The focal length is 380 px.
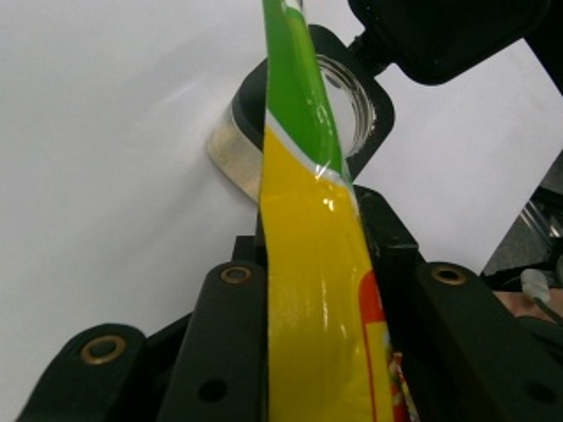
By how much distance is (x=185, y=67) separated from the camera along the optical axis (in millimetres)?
254

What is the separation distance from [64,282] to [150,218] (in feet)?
0.190

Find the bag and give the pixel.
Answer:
[315, 291]

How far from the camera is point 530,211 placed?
1.367 m

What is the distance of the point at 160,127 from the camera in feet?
0.795

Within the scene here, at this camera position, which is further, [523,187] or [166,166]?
[523,187]

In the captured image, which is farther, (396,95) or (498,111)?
(498,111)

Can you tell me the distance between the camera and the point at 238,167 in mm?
233

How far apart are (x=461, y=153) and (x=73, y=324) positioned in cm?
32.6

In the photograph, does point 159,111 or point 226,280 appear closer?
point 226,280

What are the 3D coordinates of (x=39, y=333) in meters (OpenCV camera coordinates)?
(-0.130, 0.066, 0.202)

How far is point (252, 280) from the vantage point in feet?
0.251

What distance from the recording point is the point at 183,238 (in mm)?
239

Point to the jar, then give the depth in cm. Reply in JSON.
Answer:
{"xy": [352, 97], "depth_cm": 21.0}

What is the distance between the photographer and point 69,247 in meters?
0.214

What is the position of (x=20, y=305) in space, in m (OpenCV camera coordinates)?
(-0.139, 0.050, 0.201)

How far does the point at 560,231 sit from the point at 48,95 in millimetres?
1659

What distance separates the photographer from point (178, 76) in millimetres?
251

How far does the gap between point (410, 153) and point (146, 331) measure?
0.240 meters
